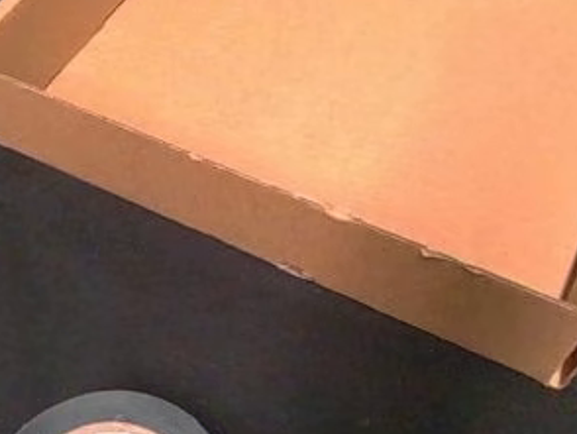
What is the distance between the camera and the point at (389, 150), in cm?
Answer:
Roughly 26.2 centimeters.
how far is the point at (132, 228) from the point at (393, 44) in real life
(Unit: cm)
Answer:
About 12.3 centimeters, straight-line.
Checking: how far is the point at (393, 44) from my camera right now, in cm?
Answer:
About 29.3 centimeters from the camera.
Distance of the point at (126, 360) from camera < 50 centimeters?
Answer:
yes
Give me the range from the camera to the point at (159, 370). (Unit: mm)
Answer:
213 millimeters from the camera.
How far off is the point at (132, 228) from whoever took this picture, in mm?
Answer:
Estimated at 242 millimeters.
